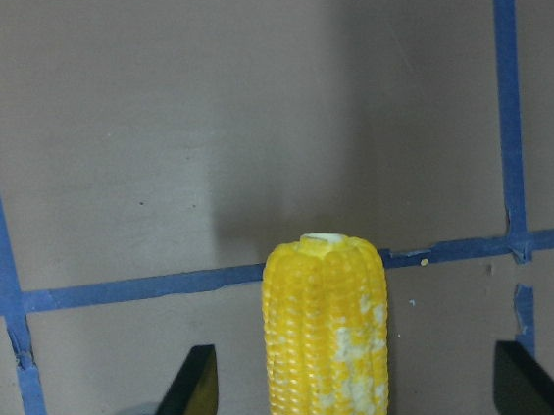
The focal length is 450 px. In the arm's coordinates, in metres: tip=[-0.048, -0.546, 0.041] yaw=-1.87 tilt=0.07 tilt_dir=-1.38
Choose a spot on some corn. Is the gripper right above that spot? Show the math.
Corn: at (324, 286)
Going straight down, the gripper lands at: (347, 340)
Gap right in the picture ≈ -0.008 m
Gap up in the picture ≈ 0.020 m
Picture right, in the arm's axes = (cos(yaw), sin(yaw)) = (cos(-1.87), sin(-1.87)) = (-0.295, -0.956)
Picture up, in the arm's axes = (-sin(yaw), cos(yaw)) = (0.956, -0.295)
Move = gap right · picture right + gap up · picture up = -0.008 · (-0.295, -0.956) + 0.020 · (0.956, -0.295) = (0.021, 0.002) m
New position = tip + move = (-0.048, -0.546) + (0.021, 0.002) = (-0.027, -0.544) m
Length of the move = √(0.021² + 0.002²) = 0.021 m
Lined up (within 0.02 m)? 0.021 ≥ 0.02, so no
